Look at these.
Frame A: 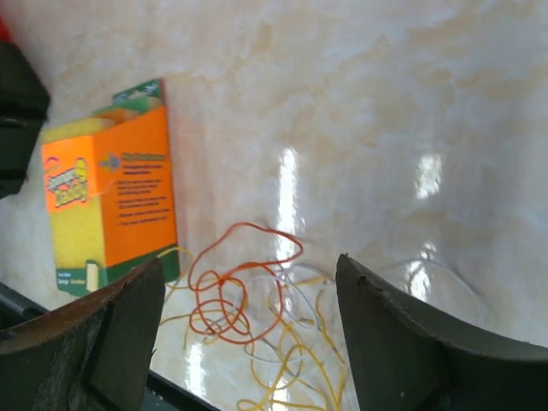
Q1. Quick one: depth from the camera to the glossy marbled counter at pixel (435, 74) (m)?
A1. Around 0.189 m.

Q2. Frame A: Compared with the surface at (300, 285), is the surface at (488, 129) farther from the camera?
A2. No.

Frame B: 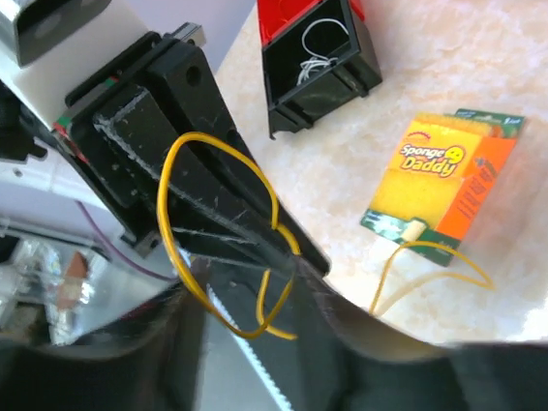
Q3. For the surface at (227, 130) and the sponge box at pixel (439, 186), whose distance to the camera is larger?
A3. The sponge box at pixel (439, 186).

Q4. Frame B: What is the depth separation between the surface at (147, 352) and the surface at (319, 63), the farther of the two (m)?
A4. Around 0.480 m.

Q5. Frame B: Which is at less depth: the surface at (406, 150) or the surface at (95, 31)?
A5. The surface at (95, 31).

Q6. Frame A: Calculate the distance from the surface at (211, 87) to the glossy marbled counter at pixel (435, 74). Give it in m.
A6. Around 0.149 m.

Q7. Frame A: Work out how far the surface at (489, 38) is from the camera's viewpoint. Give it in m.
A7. Around 0.176 m.

